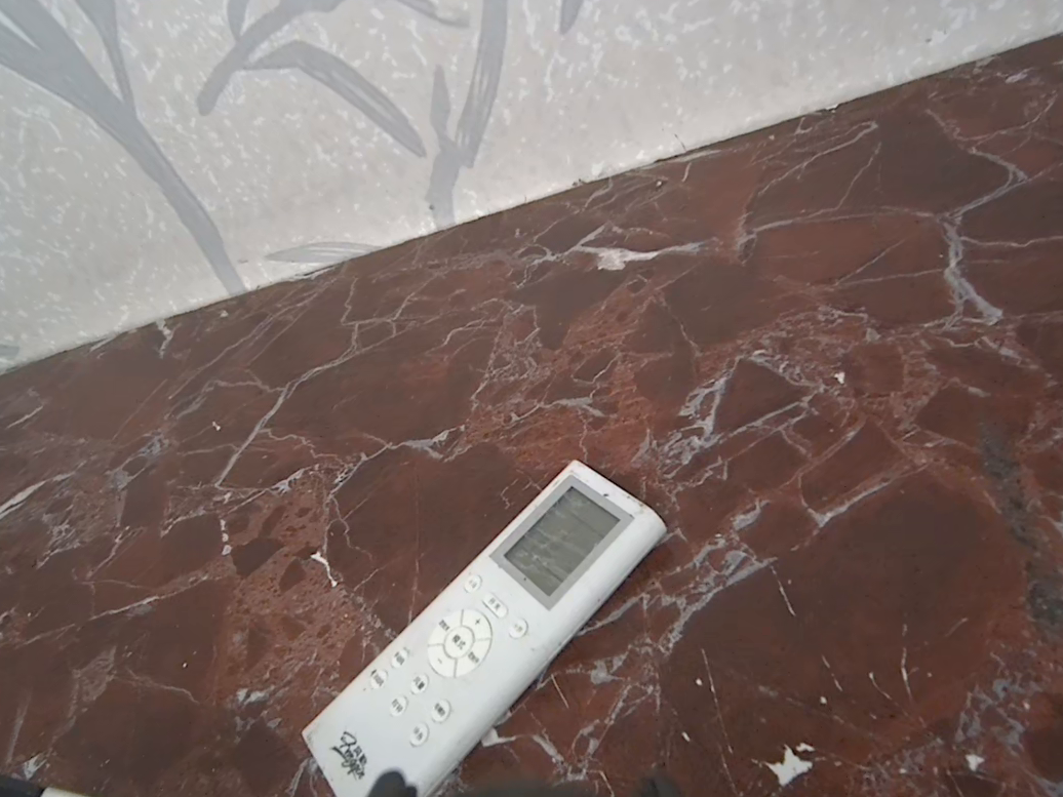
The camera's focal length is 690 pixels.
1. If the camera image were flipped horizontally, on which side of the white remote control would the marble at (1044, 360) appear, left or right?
left
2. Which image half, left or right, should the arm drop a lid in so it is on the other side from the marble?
left
